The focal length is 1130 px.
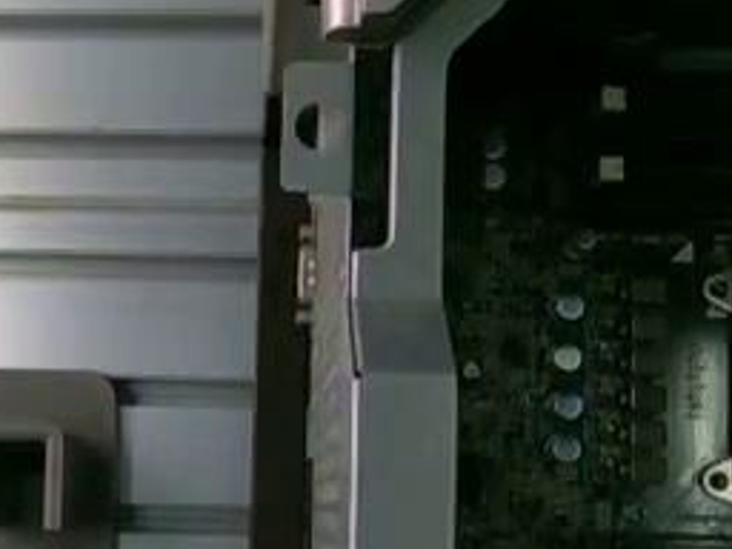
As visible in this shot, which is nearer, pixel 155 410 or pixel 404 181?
pixel 404 181

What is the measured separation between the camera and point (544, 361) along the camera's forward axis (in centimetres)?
34.0

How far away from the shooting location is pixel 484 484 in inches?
13.08

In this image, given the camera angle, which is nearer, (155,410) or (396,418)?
(396,418)

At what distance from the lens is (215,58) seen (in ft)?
1.214

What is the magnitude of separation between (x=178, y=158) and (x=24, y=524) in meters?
0.125

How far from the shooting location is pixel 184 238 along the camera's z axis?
1.174ft

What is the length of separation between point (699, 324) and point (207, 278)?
0.476 feet

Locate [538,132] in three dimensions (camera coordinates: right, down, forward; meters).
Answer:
(0.049, -0.040, 0.352)

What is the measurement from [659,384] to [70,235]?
0.598ft

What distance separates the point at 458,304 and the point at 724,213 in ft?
0.265

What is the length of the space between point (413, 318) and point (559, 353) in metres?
0.143

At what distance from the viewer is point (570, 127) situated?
0.351 m

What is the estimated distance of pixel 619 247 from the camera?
34.9 centimetres

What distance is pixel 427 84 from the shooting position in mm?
214

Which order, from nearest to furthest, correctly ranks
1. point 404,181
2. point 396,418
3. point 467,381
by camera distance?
point 396,418
point 404,181
point 467,381

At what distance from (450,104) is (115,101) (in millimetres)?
105

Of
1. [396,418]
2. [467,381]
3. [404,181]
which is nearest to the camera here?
[396,418]

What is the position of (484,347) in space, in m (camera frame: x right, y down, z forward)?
(0.034, 0.022, 0.340)

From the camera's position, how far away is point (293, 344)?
1.103 ft

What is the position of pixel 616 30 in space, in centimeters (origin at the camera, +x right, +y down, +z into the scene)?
(6.6, -6.5, 33.5)

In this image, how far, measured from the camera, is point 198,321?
1.159ft
